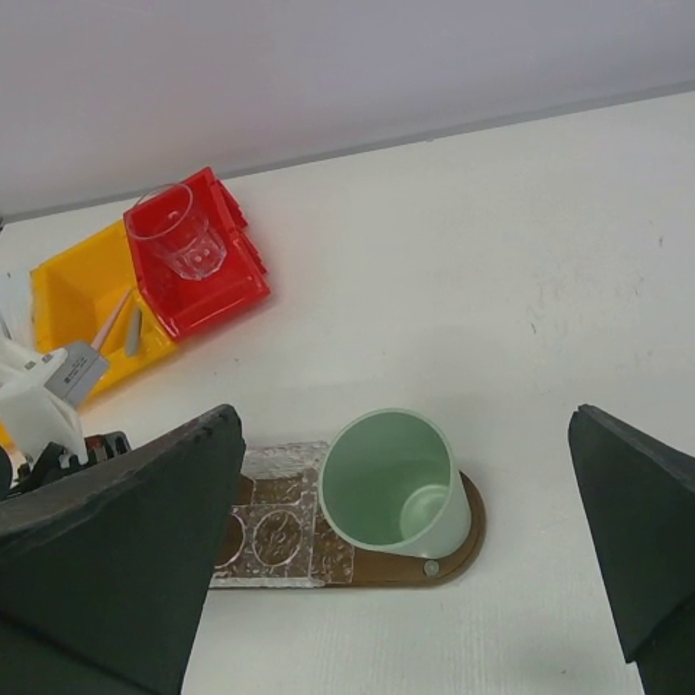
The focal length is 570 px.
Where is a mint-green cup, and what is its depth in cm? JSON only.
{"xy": [391, 491], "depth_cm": 42.9}
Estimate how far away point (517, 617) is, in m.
0.420
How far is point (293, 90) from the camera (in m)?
0.685
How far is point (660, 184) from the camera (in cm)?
57.2
